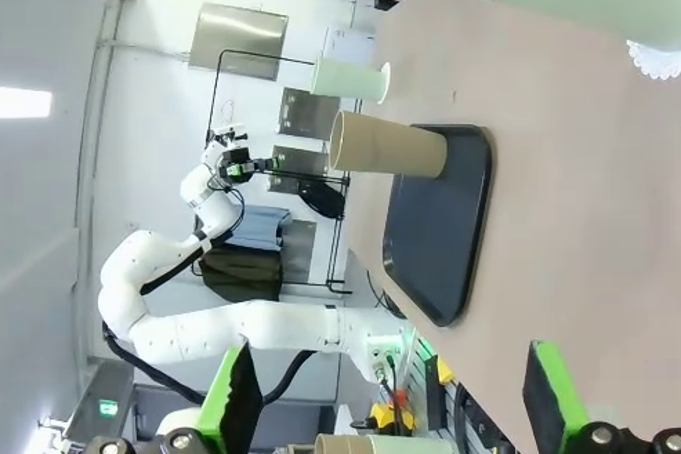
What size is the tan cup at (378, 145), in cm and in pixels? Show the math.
Actual size ≈ 16.9 cm
Edges: (330, 138), (445, 157)
Apparent size = √((445 − 330)² + (157 − 138)²) = 117 px
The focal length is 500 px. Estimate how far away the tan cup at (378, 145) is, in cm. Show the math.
Depth = focal length × actual size ÷ apparent size = 500 × 16.9 ÷ 117 = 72.2 cm
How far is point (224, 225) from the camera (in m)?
1.28
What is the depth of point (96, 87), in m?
3.60
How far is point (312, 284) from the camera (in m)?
4.64
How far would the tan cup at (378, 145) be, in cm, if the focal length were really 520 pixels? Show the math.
Depth = focal length × actual size ÷ apparent size = 520 × 16.9 ÷ 117 = 75.1 cm
